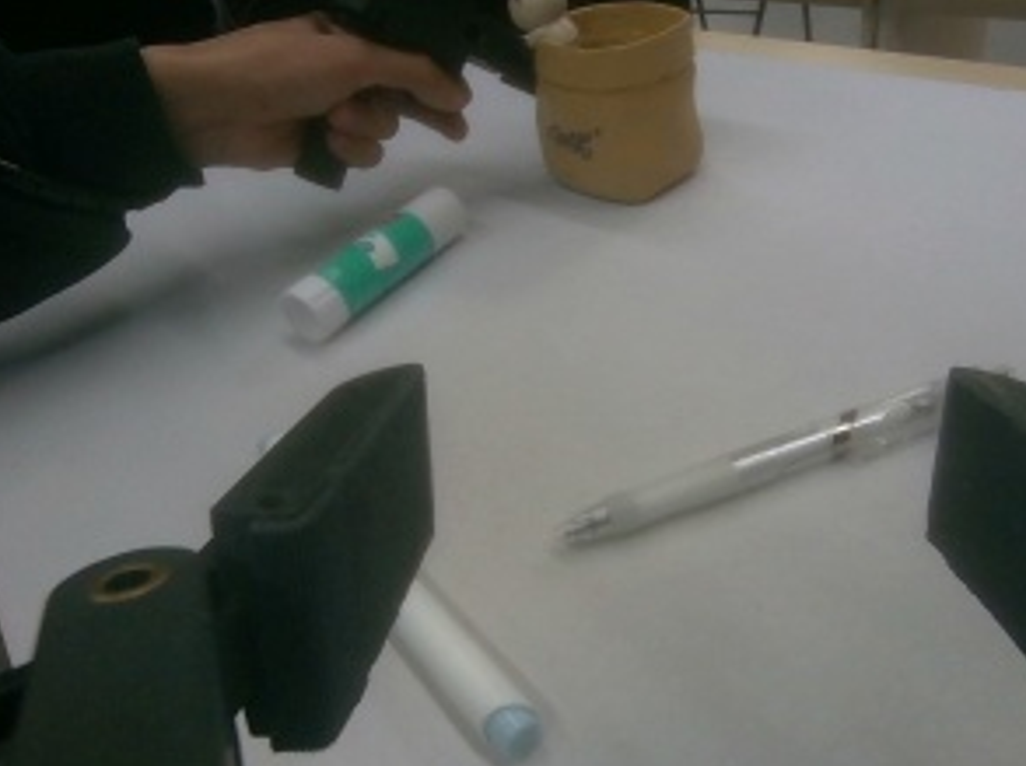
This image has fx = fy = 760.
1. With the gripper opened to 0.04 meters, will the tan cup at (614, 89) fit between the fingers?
no
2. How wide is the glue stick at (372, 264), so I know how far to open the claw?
2.4 centimeters
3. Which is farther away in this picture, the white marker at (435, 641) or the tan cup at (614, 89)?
the tan cup
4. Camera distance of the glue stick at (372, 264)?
33.1 centimeters
